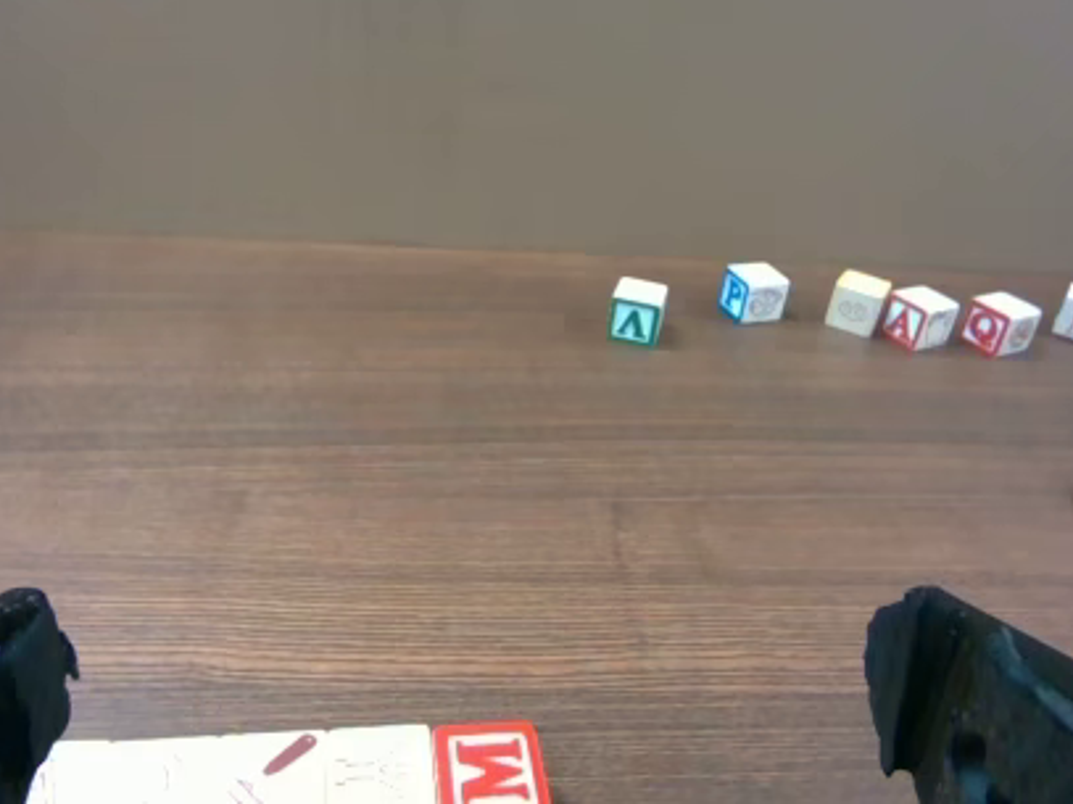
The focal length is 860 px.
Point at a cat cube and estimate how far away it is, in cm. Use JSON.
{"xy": [757, 288], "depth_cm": 53.2}
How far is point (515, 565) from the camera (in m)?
0.346
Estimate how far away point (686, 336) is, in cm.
52.3
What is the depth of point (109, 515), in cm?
35.5
